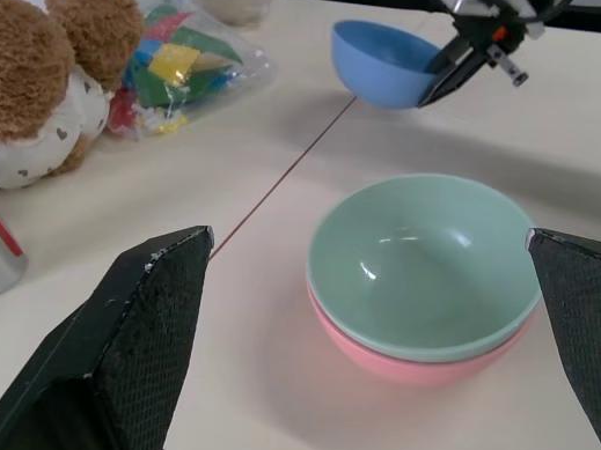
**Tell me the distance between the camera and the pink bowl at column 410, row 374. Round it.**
The pink bowl at column 410, row 374 appears at a camera distance of 0.22 metres.

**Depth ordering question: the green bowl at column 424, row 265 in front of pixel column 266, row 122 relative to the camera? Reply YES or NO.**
YES

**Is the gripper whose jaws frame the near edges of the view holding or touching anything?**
No, its dark jaws are open and don't appear to be holding anything.

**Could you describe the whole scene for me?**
A mint-green bowl sits nested inside a pink one on a pale tabletop, between the open dark jaws of the nearest gripper. Farther back, another robotic gripper holds a tilted blue bowl. Off to the left are a fluffy brown and white plush toy and a clear plastic bag of colourful items.

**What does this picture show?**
It shows a robot's workspace on a pale tabletop, with colourful bowls, a fluffy brown and white plush toy and a clear bag of colourful items.

